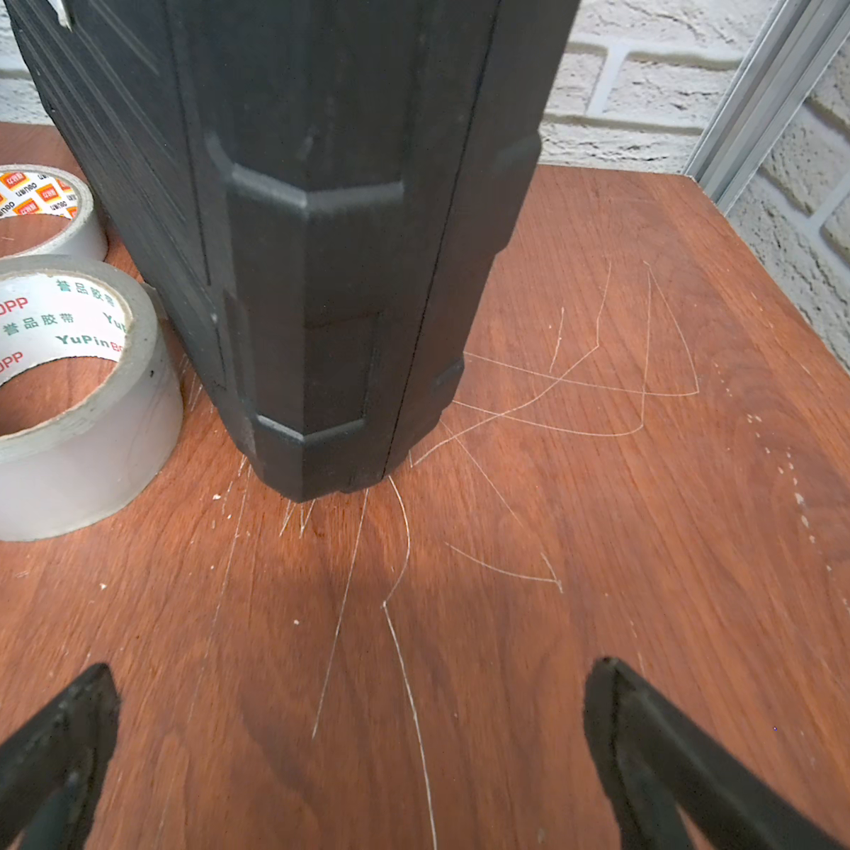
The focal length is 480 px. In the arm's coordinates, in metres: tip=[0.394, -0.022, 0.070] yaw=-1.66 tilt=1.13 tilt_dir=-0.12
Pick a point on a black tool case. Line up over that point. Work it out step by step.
Black tool case: at (307, 146)
Going straight down, the gripper lands at: (348, 734)
Gap right in the image ≈ -0.014 m
Gap up in the image ≈ 0.061 m
Image right, in the arm's axes = (cos(yaw), sin(yaw)) = (cos(-1.66), sin(-1.66)) = (-0.089, -0.996)
Image up, in the arm's axes = (-sin(yaw), cos(yaw)) = (0.996, -0.089)
Move = gap right × image right + gap up × image up = -0.014 × (-0.089, -0.996) + 0.061 × (0.996, -0.089) = (0.062, 0.009) m
Target = tip + move = (0.394, -0.022) + (0.062, 0.009) = (0.456, -0.013) m
Length of the move = √(0.062² + 0.009²) = 0.063 m
Lined up to begin with (within 0.02 m)? 0.063 ≥ 0.02, so no
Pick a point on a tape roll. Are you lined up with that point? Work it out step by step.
Tape roll: at (19, 314)
Going straight down, the gripper lands at: (348, 734)
Gap right in the image ≈ -0.137 m
Gap up in the image ≈ 0.131 m
Image right, in the arm's axes = (cos(yaw), sin(yaw)) = (cos(-1.66), sin(-1.66)) = (-0.089, -0.996)
Image up, in the arm's axes = (-sin(yaw), cos(yaw)) = (0.996, -0.089)
Move = gap right × image right + gap up × image up = -0.137 × (-0.089, -0.996) + 0.131 × (0.996, -0.089) = (0.143, 0.125) m
Target = tip + move = (0.394, -0.022) + (0.143, 0.125) = (0.537, 0.103) m
Length of the move = √(0.143² + 0.125²) = 0.190 m
Lined up (within 0.02 m)? 0.190 ≥ 0.02, so no
